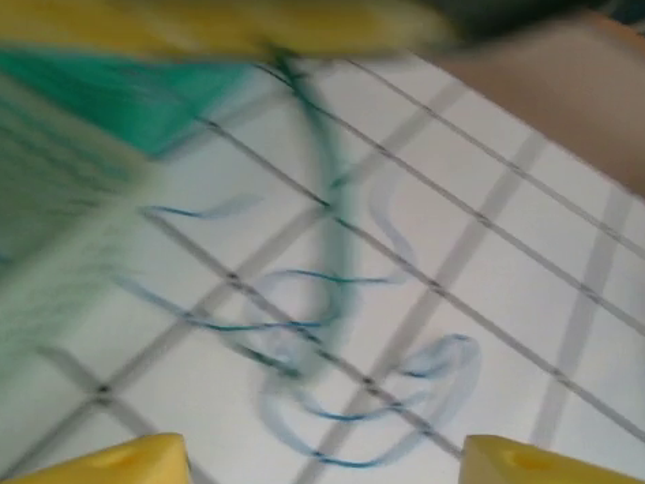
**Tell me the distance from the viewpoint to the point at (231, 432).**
25.9 centimeters

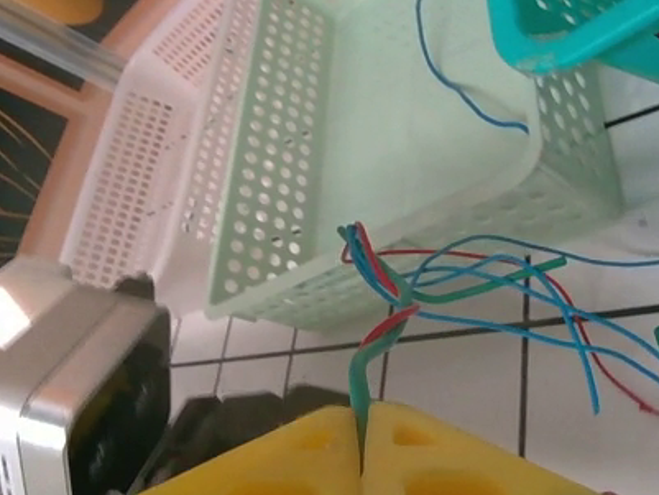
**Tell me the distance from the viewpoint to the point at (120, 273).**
69.3 centimeters

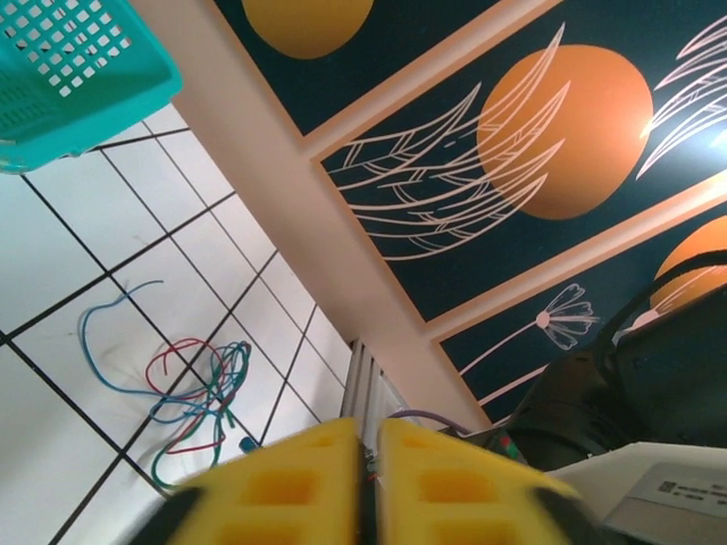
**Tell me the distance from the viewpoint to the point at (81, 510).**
25.4 centimeters

